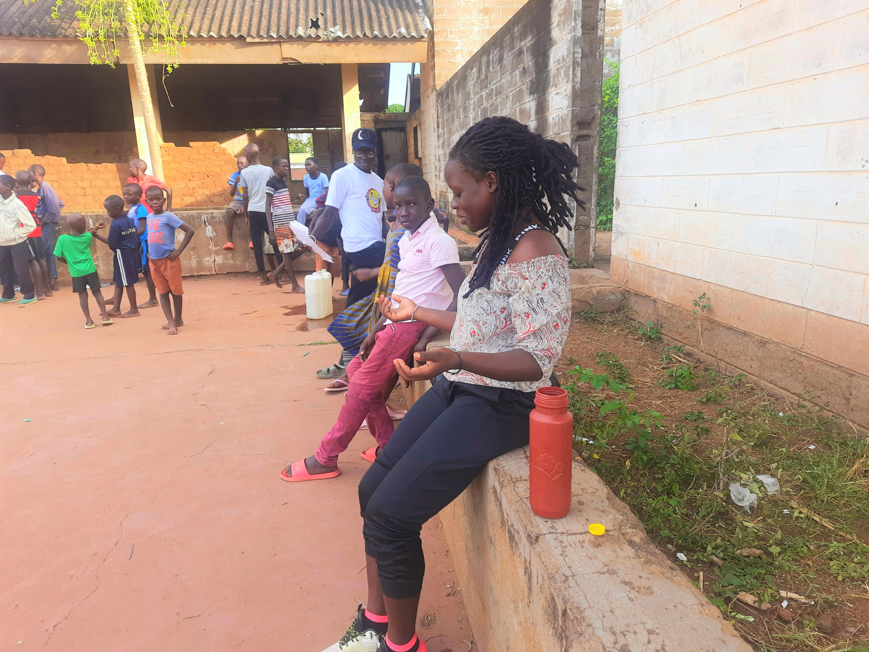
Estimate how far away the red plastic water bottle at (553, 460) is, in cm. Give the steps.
Edge pixels: (551, 385), (551, 518)
Actual span ≈ 33.7 cm
Span in pixels = 518 - 385 = 133 px
Focal length ≈ 580 px
Depth = focal length · actual span / span in pixels = 580 · 33.7 / 133 = 147.0 cm
